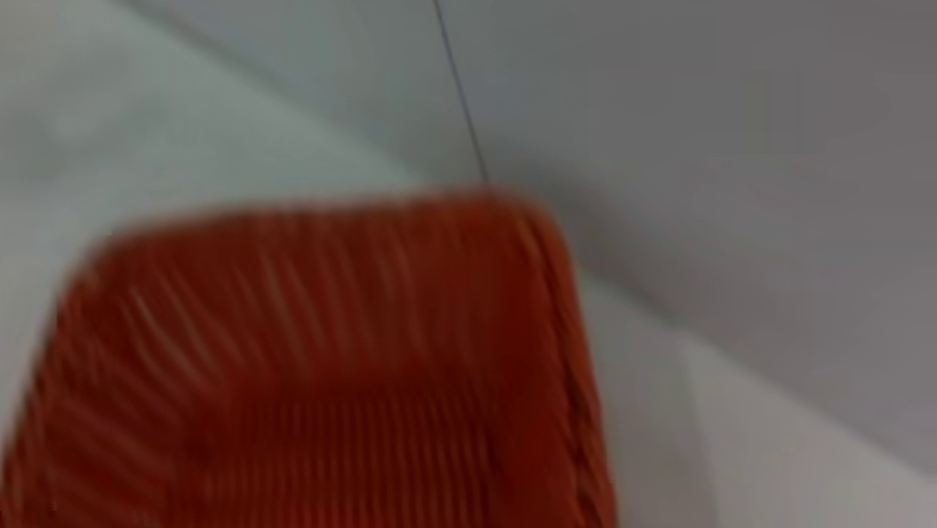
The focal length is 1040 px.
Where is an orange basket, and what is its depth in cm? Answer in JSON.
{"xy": [289, 386], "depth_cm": 46.9}
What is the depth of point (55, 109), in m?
0.656
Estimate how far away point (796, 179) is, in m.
0.326
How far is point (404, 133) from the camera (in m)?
0.524
